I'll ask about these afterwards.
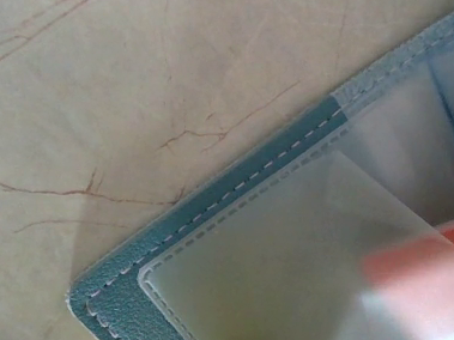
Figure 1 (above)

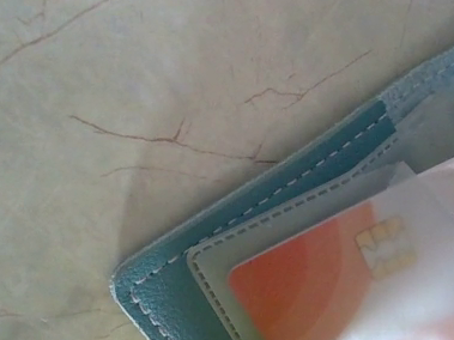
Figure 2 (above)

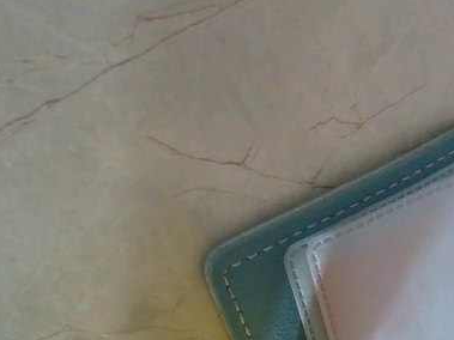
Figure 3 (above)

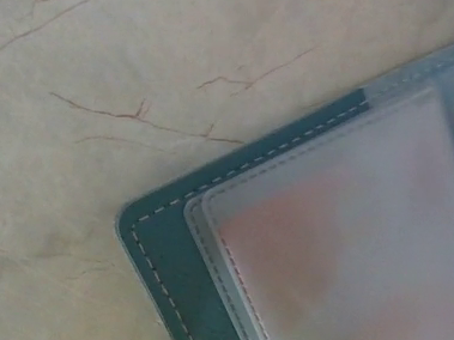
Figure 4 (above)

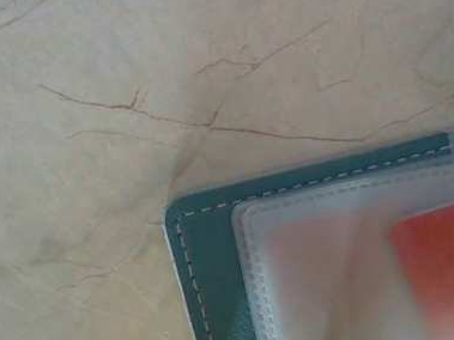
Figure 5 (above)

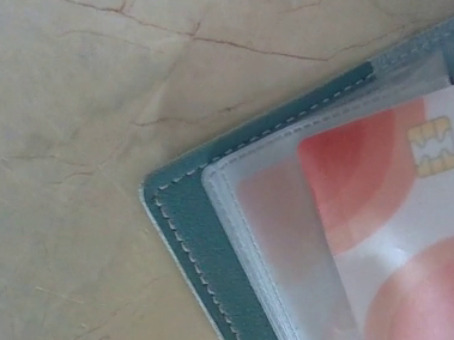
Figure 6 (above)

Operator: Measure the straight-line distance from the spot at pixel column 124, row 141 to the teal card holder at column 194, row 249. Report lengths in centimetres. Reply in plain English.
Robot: Around 2.8 centimeters, point to point.
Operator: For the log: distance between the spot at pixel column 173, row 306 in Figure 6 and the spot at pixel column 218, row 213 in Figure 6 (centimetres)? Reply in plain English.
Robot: 2.4 centimeters
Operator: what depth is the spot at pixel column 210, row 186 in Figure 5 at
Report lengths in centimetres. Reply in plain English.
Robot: Close to 9.2 centimeters.
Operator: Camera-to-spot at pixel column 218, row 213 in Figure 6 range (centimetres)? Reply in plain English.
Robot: Depth: 10.5 centimeters.
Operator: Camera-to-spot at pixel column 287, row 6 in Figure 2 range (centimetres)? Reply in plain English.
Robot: Close to 8.3 centimeters.
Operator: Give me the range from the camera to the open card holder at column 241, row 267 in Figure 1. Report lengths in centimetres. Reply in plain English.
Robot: Depth: 8.5 centimeters.
